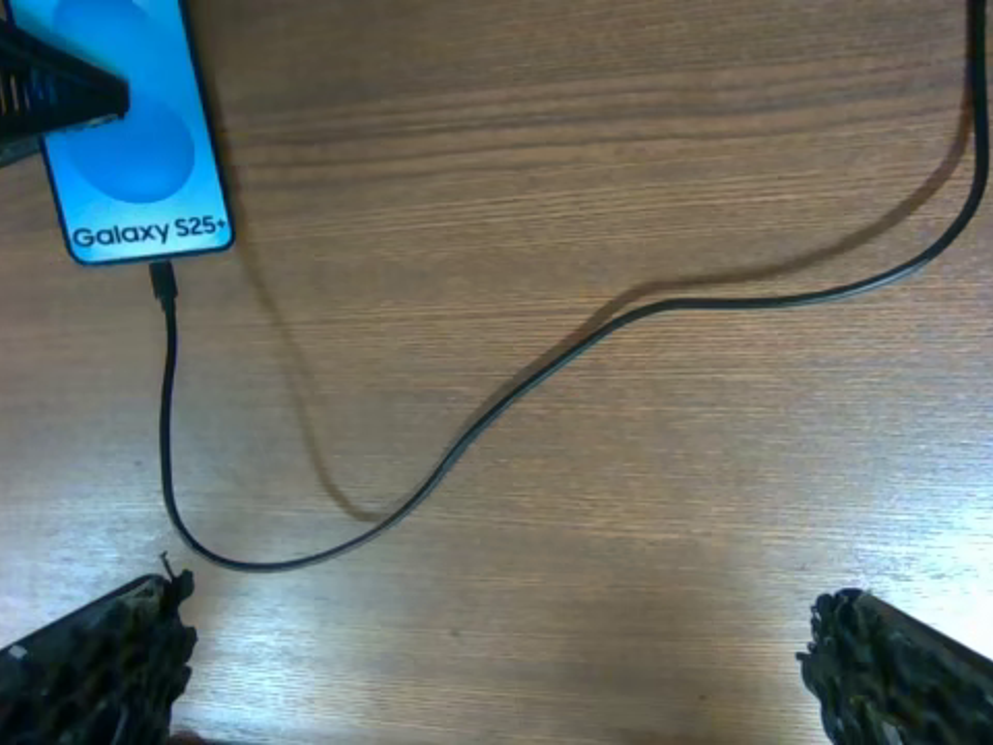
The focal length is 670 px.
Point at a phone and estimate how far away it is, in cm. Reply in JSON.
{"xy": [133, 166], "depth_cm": 33.6}
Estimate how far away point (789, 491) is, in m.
0.300
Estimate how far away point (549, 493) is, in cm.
32.8
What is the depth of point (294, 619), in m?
0.374
